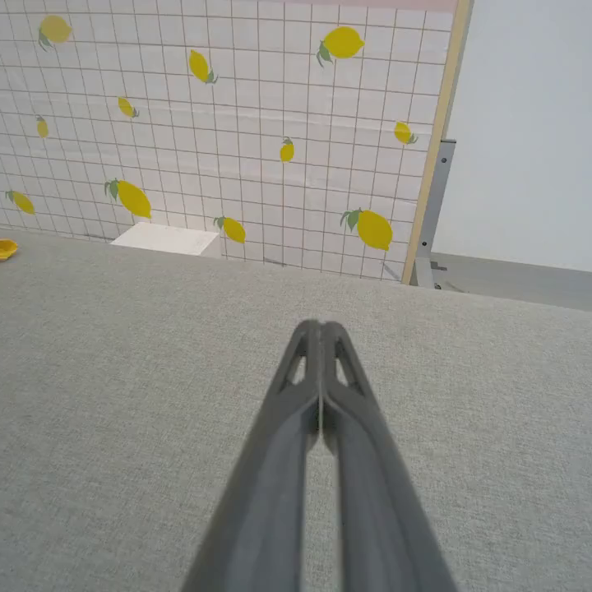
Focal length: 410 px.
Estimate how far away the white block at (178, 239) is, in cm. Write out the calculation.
Actual span ≈ 23.9 cm
Endpoints: (123, 233), (219, 245)
Span in pixels = √((219 - 123)² + (245 - 233)²) = 97 px
Depth = focal length × actual span / span in pixels = 410 × 23.9 / 97 = 101.0 cm
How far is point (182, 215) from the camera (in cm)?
97.8
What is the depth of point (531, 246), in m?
1.011
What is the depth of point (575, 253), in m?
0.998
